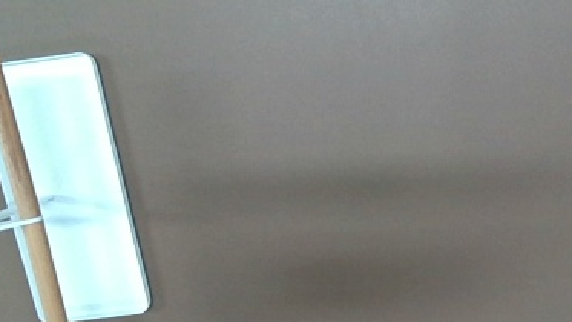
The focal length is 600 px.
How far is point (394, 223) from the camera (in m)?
0.539
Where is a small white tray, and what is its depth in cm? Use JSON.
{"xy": [57, 92], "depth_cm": 50.9}
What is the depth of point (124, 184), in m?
0.532
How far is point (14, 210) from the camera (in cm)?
47.5
